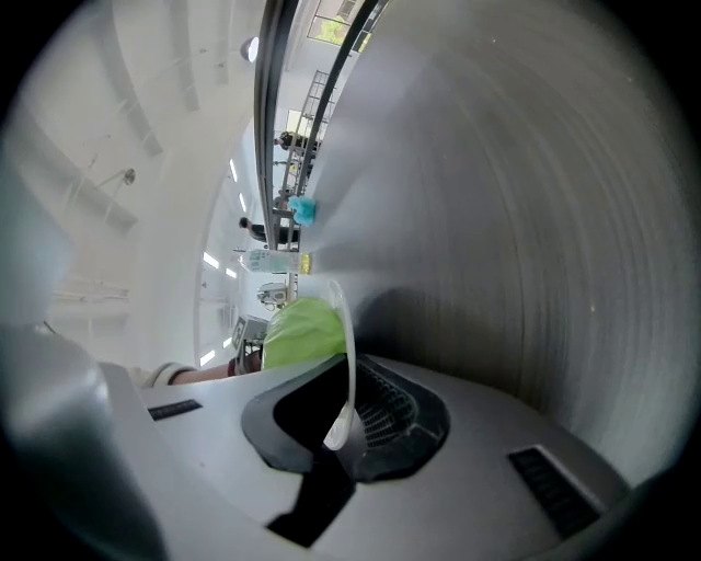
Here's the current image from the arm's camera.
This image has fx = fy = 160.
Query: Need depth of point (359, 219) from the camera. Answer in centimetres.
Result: 17.6
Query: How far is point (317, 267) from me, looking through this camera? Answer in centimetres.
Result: 35.0
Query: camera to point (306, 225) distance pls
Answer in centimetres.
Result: 45.7
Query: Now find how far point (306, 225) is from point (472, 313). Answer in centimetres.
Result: 46.5
